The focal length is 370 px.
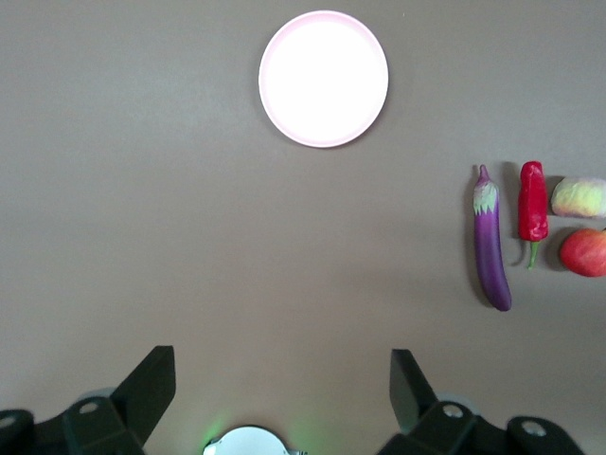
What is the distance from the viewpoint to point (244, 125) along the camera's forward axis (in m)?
0.603

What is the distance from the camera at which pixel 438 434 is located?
95 mm

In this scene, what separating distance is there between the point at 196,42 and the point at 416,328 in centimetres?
61.0

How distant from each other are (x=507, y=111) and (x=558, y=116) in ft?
0.269

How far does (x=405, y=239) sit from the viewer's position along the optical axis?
63.0 cm

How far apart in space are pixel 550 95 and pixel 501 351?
44.2cm

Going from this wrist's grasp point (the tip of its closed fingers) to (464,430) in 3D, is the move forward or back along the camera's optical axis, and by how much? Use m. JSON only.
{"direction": "back", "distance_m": 0.068}

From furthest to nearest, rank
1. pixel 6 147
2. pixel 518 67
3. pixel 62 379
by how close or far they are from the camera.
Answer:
pixel 62 379
pixel 6 147
pixel 518 67

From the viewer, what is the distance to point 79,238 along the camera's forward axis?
2.143 ft

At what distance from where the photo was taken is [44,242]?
657 mm

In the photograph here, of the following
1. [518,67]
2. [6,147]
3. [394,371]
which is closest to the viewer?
[394,371]

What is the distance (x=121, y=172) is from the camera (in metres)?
0.627

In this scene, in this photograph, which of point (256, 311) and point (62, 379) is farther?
point (62, 379)

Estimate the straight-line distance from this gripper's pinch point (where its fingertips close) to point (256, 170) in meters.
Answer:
0.487

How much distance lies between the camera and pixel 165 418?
2.354 ft

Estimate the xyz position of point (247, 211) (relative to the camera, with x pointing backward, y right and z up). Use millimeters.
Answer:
(-631, -100, 34)

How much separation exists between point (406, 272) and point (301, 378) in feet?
0.915

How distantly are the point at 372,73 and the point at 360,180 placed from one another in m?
0.166

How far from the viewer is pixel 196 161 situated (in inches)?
24.36

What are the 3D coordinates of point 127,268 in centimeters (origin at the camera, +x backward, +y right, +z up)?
(-66.0, -32.3, -6.7)

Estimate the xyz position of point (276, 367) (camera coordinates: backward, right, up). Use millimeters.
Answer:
(-685, -56, -254)

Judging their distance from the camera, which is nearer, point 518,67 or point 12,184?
point 518,67

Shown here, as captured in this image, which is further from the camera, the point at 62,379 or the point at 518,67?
the point at 62,379

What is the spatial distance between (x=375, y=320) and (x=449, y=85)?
413mm

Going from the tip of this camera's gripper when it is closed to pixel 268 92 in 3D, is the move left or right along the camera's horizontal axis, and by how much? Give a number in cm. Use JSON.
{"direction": "left", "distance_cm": 4.9}

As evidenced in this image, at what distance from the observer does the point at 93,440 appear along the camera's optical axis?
9.1 cm

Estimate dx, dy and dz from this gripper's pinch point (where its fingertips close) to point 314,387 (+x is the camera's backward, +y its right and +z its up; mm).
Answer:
(-525, 27, -231)
